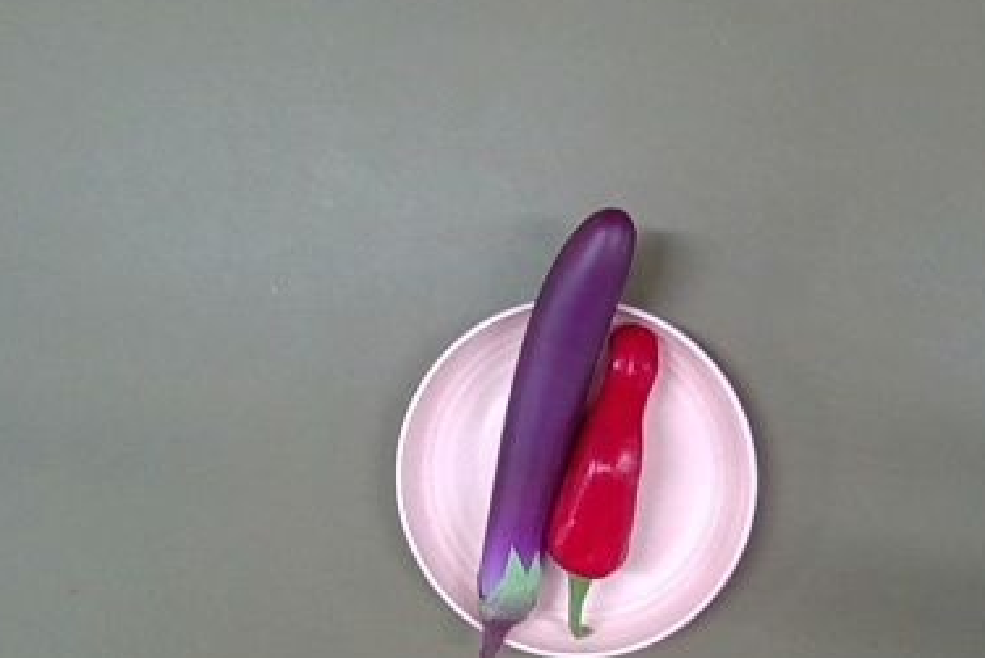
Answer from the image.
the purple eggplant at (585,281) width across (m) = 0.037
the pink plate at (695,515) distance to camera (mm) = 565
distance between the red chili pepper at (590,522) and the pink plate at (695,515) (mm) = 71
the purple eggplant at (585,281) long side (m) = 0.238
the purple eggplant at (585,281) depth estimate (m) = 0.507
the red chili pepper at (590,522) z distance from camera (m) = 0.523
